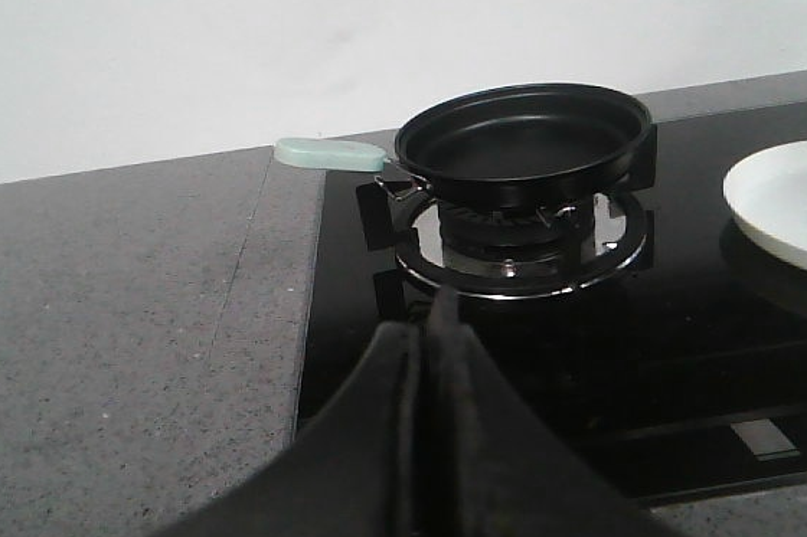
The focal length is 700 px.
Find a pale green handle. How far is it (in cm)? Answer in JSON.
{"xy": [330, 154], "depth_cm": 40.5}
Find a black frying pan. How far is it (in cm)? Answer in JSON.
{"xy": [535, 144], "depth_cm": 51.7}
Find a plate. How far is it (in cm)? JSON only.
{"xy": [794, 193], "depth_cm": 50.6}
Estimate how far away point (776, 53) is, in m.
0.768
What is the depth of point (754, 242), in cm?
46.8
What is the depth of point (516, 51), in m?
0.738
